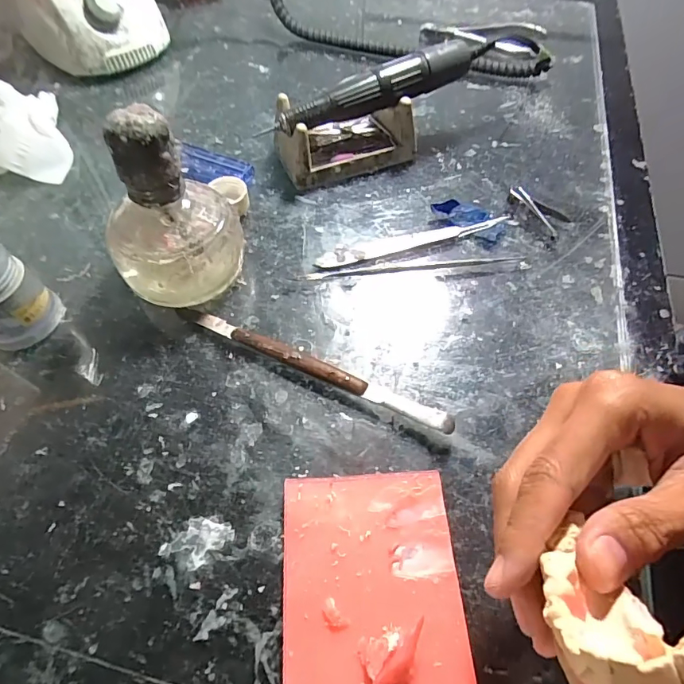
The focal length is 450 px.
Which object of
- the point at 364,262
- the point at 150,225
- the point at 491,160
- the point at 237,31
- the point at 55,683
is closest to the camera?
the point at 55,683

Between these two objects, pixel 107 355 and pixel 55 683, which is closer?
pixel 55 683

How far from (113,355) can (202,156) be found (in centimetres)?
17.2

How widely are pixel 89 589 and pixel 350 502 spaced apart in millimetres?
121

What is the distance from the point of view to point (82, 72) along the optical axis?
40.7 centimetres

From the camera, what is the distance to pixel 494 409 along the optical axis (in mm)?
243

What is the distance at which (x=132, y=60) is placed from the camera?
415mm

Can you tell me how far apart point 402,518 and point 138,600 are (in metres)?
0.123

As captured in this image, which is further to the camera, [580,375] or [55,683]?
[580,375]

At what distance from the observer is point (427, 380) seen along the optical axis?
25.2 cm

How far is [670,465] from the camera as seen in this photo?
0.516 feet

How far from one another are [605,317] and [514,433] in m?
0.101

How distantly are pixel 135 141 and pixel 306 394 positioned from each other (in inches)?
5.89

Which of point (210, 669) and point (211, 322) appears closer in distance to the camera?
point (210, 669)

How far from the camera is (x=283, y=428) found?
9.32 inches

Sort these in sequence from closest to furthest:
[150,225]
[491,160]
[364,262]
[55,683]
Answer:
[55,683] → [150,225] → [364,262] → [491,160]

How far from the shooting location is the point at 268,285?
0.289 m

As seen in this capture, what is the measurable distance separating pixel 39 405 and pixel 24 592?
0.092m

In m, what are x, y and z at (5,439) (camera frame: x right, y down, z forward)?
(-0.176, 0.051, 0.233)

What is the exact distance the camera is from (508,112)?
388 mm

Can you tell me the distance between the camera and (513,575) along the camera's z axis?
0.451 ft

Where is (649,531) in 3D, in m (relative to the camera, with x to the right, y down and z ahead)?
(0.096, 0.059, 0.139)

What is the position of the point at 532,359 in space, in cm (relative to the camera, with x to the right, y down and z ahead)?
(11.0, 1.0, 25.9)
